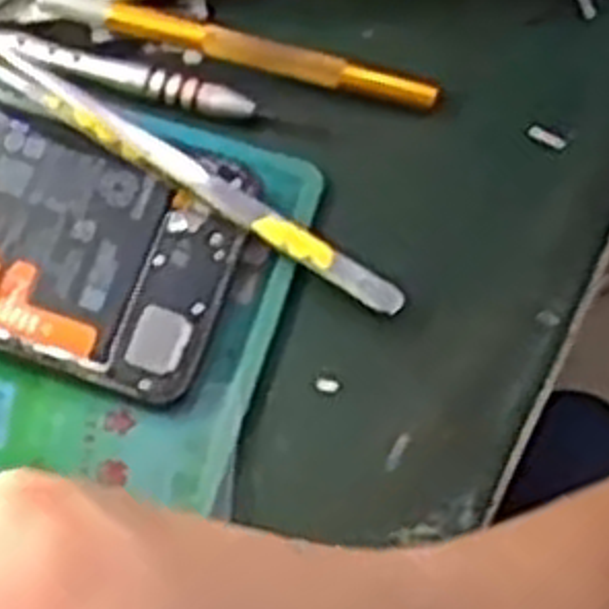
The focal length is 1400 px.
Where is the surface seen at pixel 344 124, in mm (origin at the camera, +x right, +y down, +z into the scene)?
(11, -51, 402)

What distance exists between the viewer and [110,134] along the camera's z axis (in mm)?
376

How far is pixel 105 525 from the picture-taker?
0.227 metres

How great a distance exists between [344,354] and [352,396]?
11 mm

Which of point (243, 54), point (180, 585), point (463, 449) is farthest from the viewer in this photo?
point (243, 54)

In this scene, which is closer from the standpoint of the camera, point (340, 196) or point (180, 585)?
point (180, 585)

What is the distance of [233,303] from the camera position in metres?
0.375

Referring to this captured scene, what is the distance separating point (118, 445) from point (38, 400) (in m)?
0.024

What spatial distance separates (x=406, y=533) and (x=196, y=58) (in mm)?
150

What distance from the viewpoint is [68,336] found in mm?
359

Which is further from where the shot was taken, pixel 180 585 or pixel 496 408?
pixel 496 408

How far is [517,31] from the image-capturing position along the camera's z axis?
0.419m

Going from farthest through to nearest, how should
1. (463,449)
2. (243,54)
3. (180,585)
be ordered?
(243,54) > (463,449) > (180,585)

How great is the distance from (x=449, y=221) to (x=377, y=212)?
2.1 cm

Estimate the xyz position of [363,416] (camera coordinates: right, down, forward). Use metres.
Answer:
(0.015, 0.029, 0.369)

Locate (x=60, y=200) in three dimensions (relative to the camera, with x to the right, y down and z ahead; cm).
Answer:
(-6.5, -2.8, 37.4)

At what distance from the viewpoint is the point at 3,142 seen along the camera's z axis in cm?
37.9

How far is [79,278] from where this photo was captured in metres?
0.366

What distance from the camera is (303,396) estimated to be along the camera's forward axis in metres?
0.370

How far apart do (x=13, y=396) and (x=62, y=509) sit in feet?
0.453

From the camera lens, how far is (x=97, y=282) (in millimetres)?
366

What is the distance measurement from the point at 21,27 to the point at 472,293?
0.150 meters

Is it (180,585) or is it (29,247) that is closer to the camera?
(180,585)
